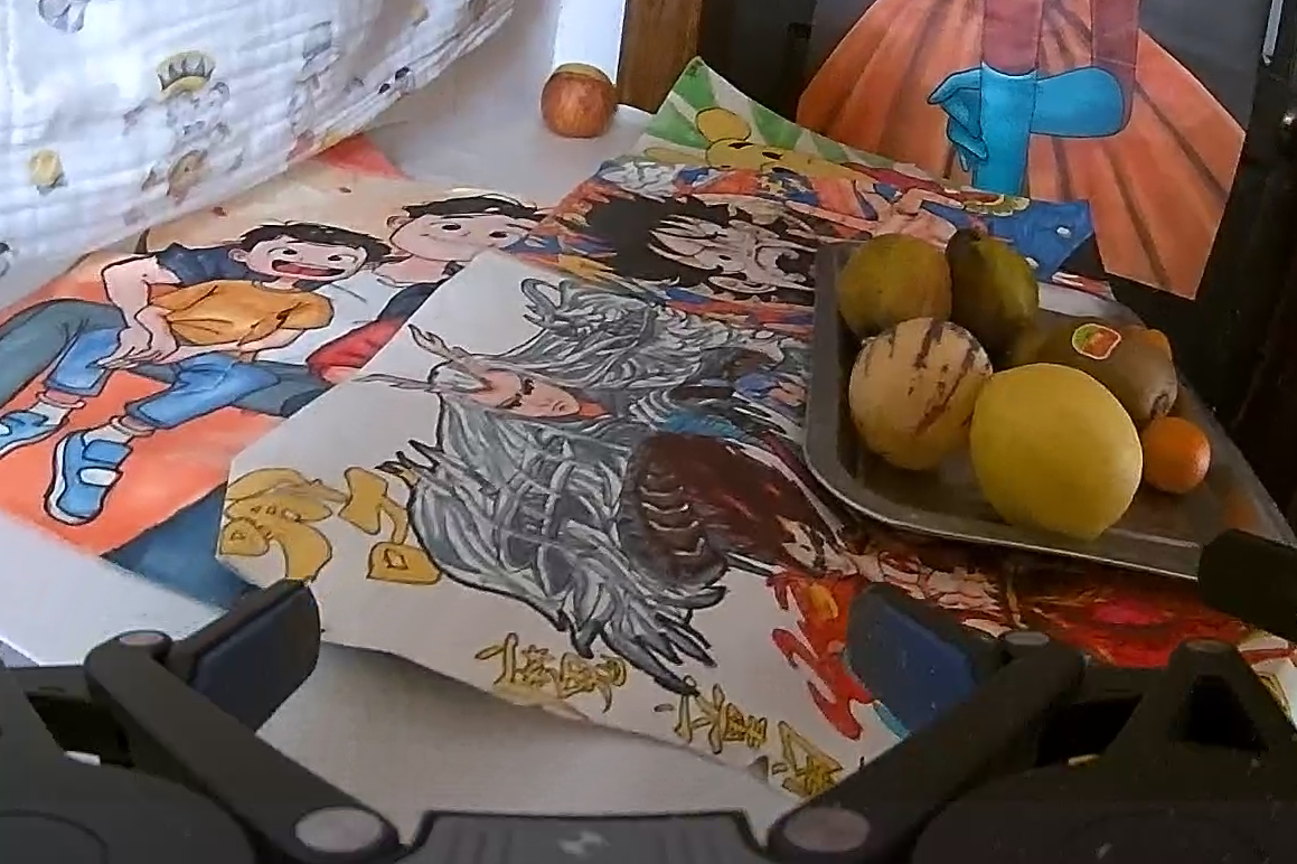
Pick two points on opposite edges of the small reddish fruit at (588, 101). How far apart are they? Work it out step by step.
Real size ≈ 6.8 cm
Endpoints: (539, 101), (617, 101)
Size in pixels = 617 − 539 = 78 px
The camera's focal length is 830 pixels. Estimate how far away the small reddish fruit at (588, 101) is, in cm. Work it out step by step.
Depth = focal length × real size / size in pixels = 830 × 6.8 / 78 = 72.4 cm
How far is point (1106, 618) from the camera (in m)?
0.208
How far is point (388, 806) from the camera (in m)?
0.142
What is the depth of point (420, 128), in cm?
58.7
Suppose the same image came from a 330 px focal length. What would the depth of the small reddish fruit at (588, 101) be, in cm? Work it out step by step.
Depth = focal length × real size / size in pixels = 330 × 6.8 / 78 = 28.8 cm
